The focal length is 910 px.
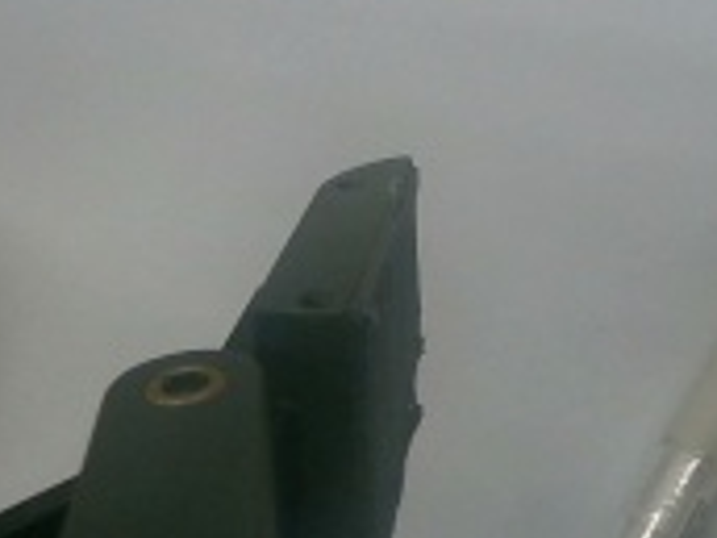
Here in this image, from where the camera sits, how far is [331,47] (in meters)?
0.202

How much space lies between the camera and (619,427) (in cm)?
15.2

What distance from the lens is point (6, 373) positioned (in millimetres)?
178

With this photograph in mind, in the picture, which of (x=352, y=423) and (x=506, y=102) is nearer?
(x=352, y=423)

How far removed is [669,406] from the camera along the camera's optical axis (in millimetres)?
152

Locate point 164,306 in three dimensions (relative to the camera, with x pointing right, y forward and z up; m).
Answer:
(-0.035, 0.179, -0.007)

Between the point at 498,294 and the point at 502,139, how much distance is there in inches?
1.38

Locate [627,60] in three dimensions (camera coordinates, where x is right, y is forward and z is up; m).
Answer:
(0.058, 0.187, 0.045)

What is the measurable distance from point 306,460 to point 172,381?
0.044 ft

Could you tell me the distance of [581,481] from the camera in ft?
0.488

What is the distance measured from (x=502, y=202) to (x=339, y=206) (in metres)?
0.084

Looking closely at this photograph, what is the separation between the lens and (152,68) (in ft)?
0.681

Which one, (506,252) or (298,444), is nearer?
(298,444)

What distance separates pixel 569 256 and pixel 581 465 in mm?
40

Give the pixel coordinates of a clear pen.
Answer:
(664, 523)

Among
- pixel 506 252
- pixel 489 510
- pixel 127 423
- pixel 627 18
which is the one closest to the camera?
pixel 127 423

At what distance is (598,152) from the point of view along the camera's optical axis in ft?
0.584

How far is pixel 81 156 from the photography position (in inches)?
7.84
